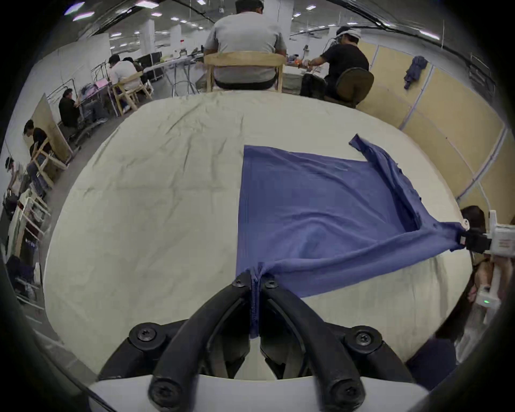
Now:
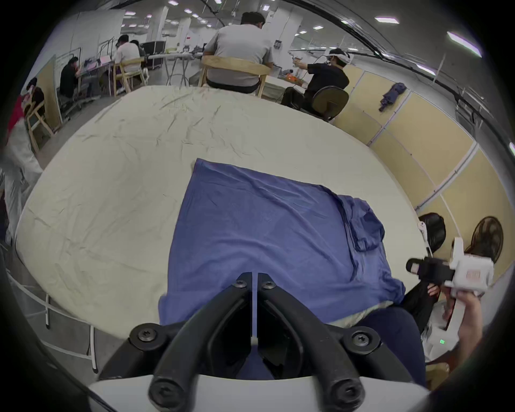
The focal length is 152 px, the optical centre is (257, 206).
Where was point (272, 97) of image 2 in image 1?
[289, 87]
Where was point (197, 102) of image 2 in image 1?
[213, 113]
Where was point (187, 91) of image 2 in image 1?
[198, 100]
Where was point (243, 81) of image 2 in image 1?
[259, 77]
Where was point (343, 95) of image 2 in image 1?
[368, 76]
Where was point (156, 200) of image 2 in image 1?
[198, 300]
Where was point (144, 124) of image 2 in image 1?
[150, 161]
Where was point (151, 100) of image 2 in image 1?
[155, 121]
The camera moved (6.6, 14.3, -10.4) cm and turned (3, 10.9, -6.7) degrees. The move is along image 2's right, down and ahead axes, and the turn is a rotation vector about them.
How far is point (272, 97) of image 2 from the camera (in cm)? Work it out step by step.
In image 1: (289, 87)
Lens distortion: too large to triangulate
Depth by eye ~ 163.0 cm
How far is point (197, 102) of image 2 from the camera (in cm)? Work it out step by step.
In image 1: (213, 113)
Lens distortion: too large to triangulate
Depth by eye ~ 55.9 cm
